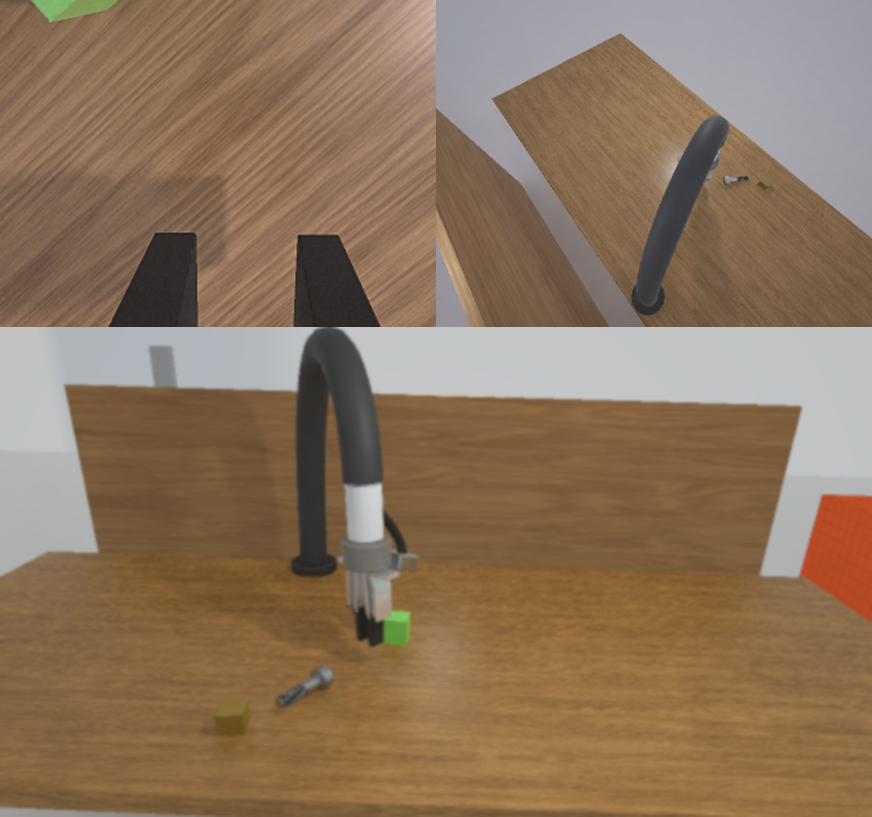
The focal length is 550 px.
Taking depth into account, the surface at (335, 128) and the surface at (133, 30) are 53 mm apart.
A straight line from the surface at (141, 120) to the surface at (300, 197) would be 44 mm long.
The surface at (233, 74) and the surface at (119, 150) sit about 33 mm from each other.
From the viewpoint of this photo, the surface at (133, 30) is 125 mm away.
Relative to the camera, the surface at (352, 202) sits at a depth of 137 mm.
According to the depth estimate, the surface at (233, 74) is 127 mm from the camera.
